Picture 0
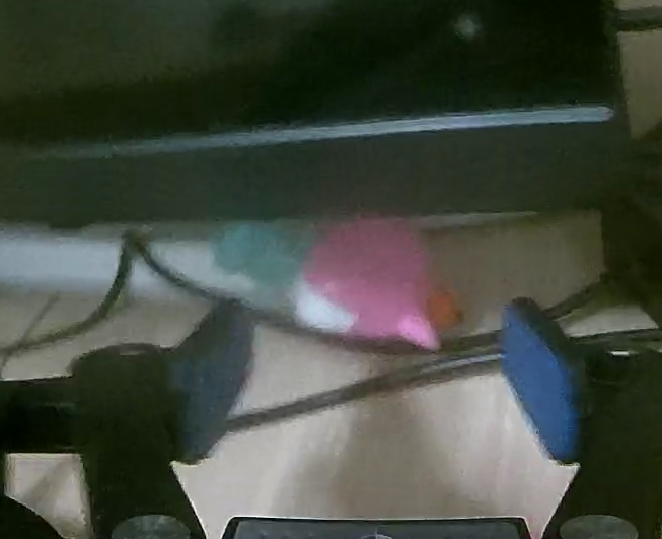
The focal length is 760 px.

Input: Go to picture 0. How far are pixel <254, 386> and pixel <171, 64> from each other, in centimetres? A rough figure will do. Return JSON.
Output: {"value_cm": 11}
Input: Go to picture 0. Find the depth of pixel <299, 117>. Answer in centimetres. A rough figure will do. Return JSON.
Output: {"value_cm": 12}
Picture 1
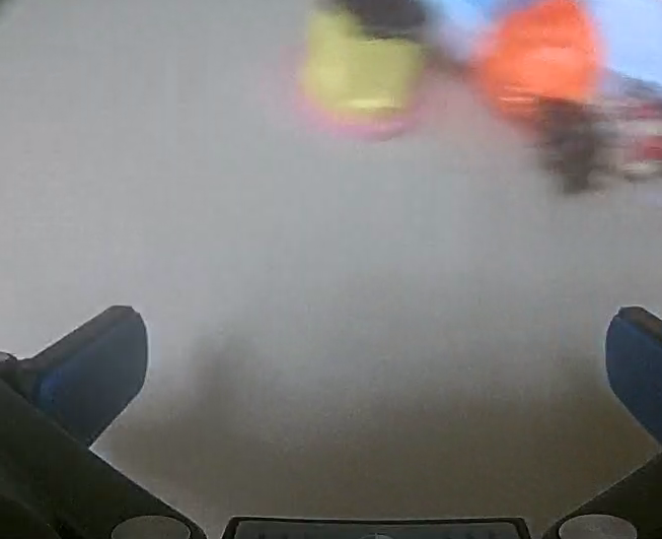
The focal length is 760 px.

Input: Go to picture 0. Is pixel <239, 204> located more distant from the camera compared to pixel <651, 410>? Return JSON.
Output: {"value": true}
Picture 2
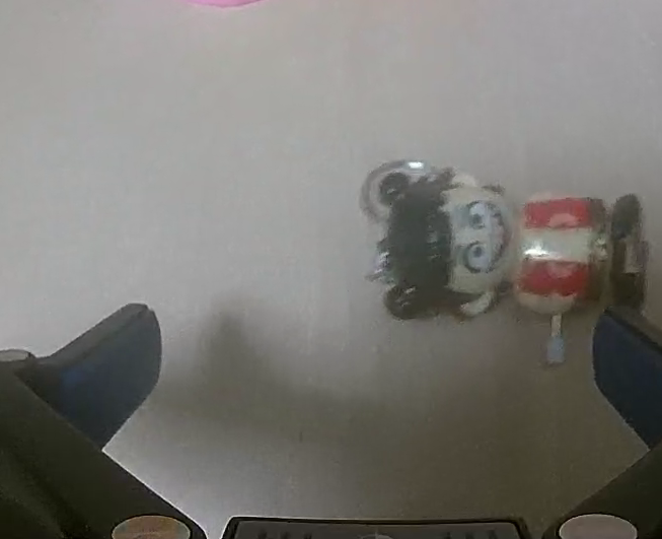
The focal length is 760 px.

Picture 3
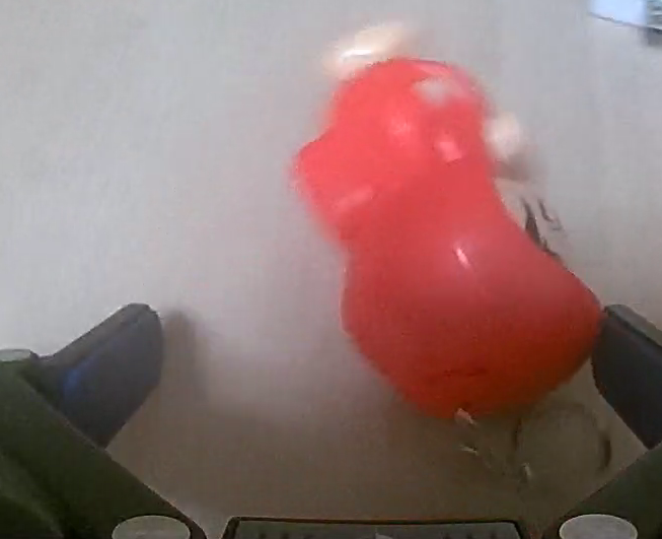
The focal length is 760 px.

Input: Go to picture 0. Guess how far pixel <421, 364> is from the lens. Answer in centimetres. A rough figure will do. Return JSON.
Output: {"value_cm": 20}
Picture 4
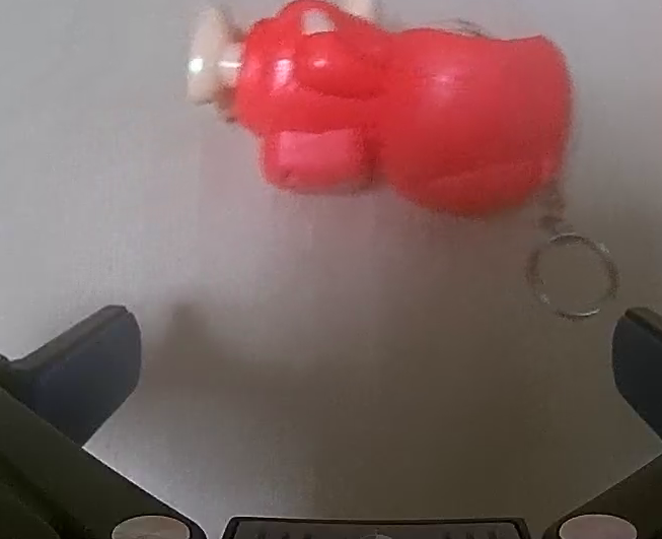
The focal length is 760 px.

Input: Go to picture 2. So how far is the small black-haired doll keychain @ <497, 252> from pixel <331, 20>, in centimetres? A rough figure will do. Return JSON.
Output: {"value_cm": 11}
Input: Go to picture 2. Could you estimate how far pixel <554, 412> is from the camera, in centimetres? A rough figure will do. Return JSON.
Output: {"value_cm": 17}
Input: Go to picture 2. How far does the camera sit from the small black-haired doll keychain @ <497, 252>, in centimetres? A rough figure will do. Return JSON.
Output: {"value_cm": 17}
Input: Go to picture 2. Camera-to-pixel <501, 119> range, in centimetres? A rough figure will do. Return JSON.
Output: {"value_cm": 22}
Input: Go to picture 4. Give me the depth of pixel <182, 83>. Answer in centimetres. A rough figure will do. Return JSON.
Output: {"value_cm": 21}
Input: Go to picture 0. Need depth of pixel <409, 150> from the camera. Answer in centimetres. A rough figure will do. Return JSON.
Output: {"value_cm": 12}
